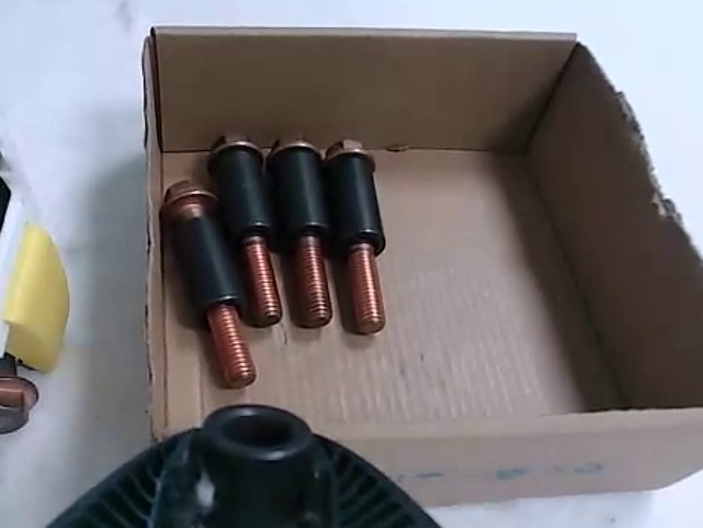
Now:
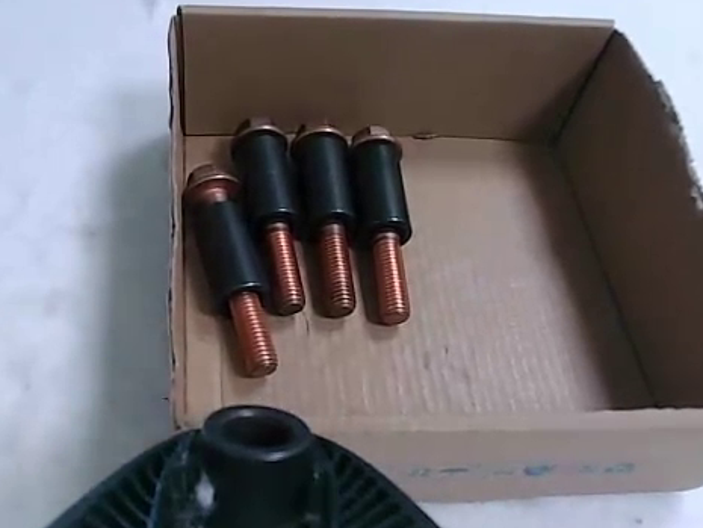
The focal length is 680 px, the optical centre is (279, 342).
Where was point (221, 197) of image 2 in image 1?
[198, 212]
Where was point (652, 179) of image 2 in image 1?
[616, 187]
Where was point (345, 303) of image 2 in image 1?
[321, 313]
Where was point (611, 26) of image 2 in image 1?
[574, 39]
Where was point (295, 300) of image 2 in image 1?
[272, 311]
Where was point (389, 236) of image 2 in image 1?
[363, 247]
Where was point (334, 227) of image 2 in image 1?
[310, 239]
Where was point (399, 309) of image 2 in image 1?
[375, 318]
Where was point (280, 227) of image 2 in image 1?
[257, 241]
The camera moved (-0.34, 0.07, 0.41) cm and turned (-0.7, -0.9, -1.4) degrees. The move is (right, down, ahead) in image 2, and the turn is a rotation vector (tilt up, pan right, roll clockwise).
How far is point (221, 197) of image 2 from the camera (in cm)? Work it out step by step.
Same point in image 1: (198, 212)
Lens distortion: small
With the camera's turn undone = (198, 212) rotated by (0.7, 0.9, 1.4) degrees = (212, 202)
Disparity in x = 212 - 221 = -9 px, too small to triangulate
Estimated depth: about 22.2 cm
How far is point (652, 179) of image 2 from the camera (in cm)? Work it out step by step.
Same point in image 1: (616, 187)
Lens distortion: small
With the camera's turn undone = (616, 187) rotated by (0.7, 0.9, 1.4) degrees = (634, 185)
Disparity in x = 634 - 652 = -18 px
Pixels from centre = 634 - 279 = 355 px
Depth = (focal length * move right - pixels from centre * move ahead) / disparity = (680 * (-0.34) - 355 * 0.41) / (-18) = (-231.2 - 145.55) / (-18) = -376.75 / (-18) = 20.9 cm
